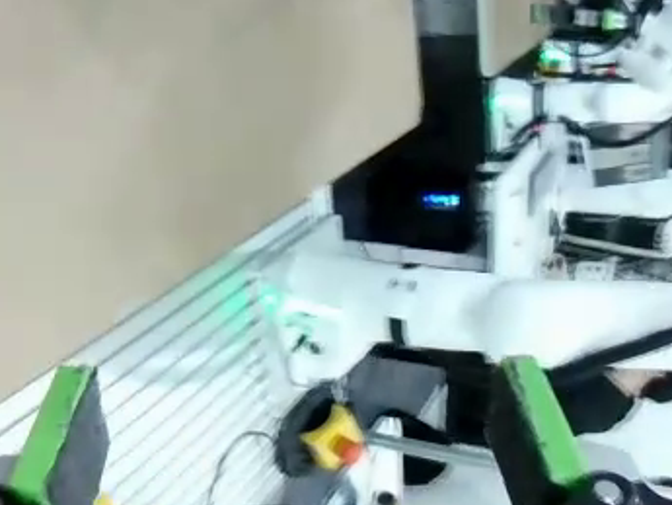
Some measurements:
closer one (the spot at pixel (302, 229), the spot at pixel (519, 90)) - the spot at pixel (302, 229)
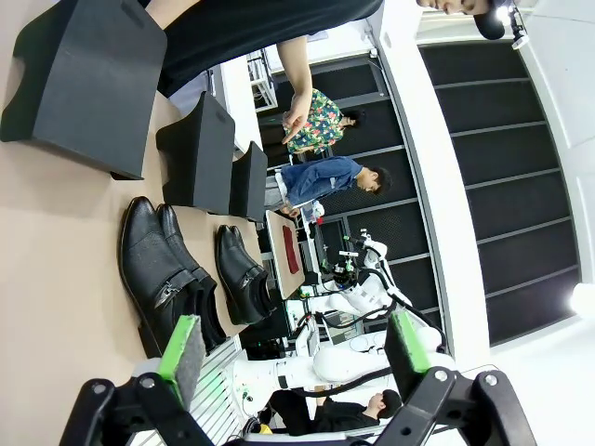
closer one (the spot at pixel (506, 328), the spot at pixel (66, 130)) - the spot at pixel (66, 130)
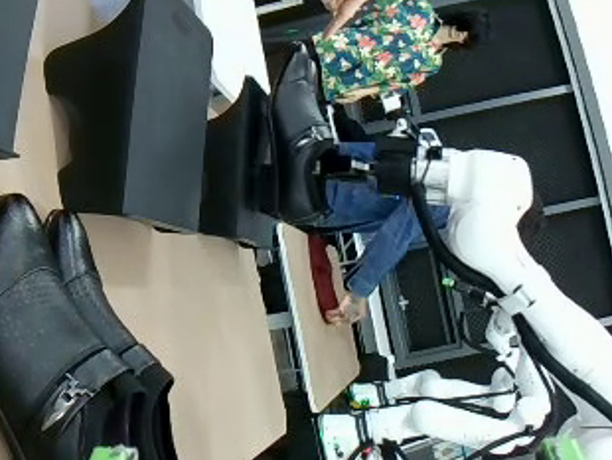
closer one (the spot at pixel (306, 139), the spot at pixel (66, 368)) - the spot at pixel (66, 368)
